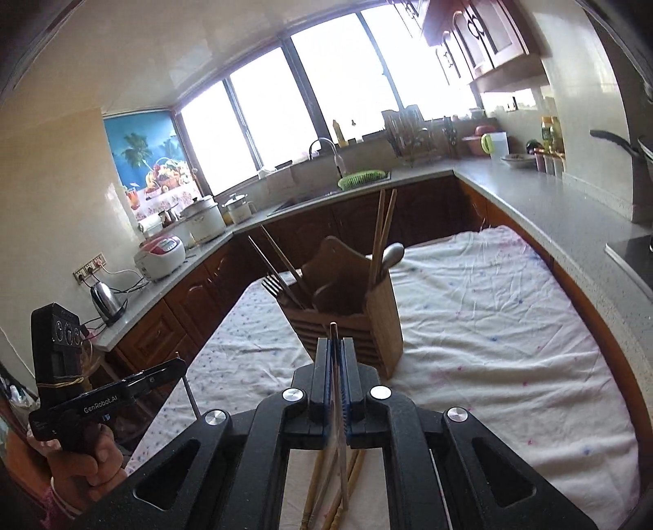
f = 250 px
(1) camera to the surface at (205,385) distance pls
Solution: Roughly 42.6 centimeters.
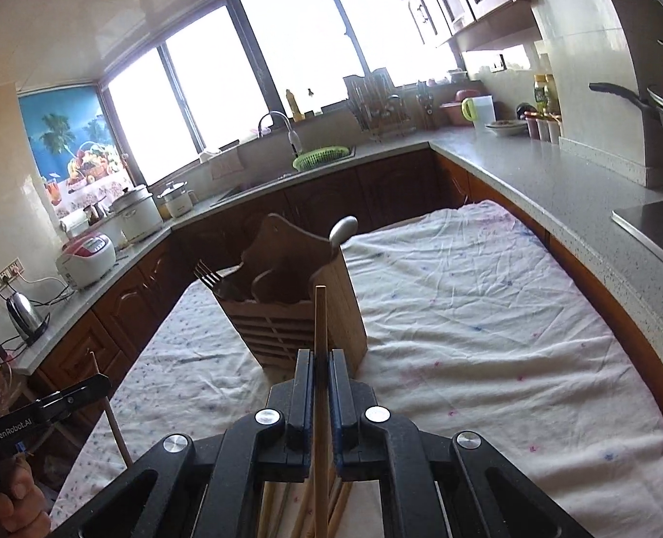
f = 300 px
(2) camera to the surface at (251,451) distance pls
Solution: Roughly 6.0 centimeters.
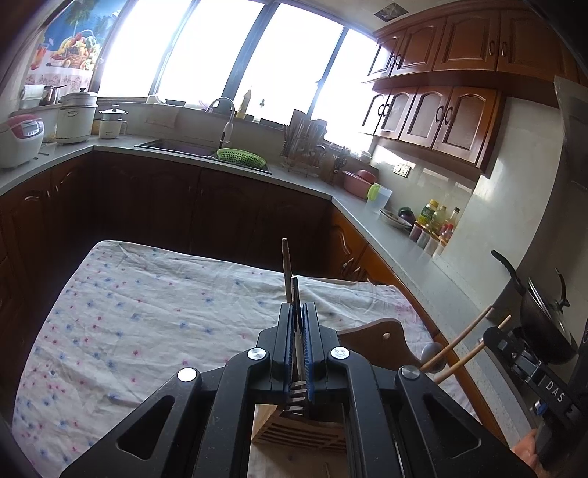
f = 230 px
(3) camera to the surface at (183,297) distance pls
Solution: Roughly 33.7 centimeters.
